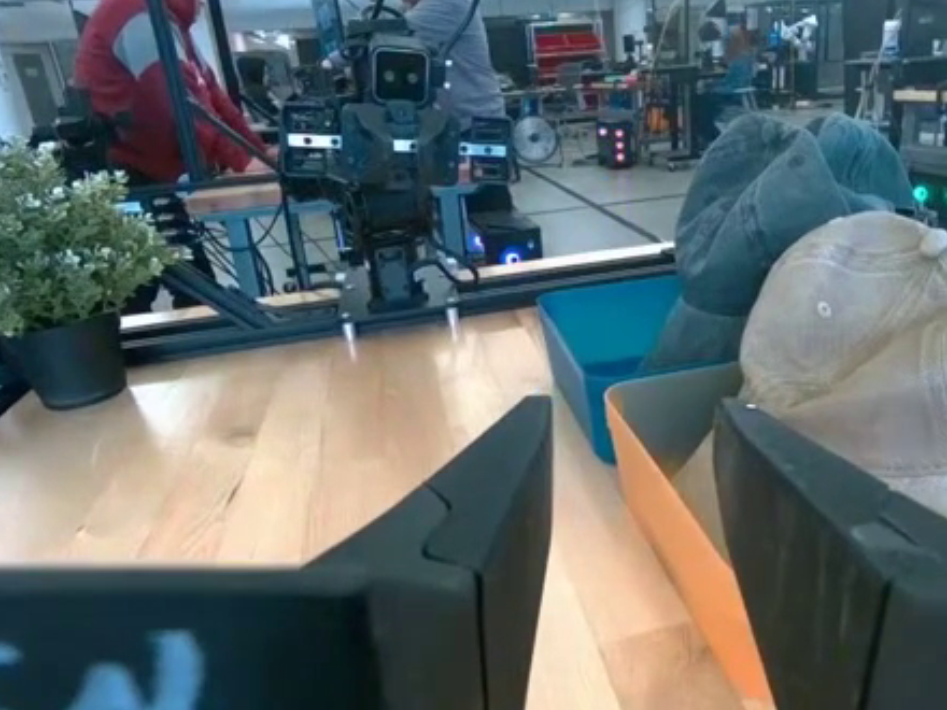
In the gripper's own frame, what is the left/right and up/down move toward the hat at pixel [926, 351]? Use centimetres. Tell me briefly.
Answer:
Shift 13.7 cm to the right and 5.6 cm down.
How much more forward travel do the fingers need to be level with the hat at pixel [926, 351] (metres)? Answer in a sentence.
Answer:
The approach depth from the fingertips to the hat at pixel [926, 351] is about 0.172 m.
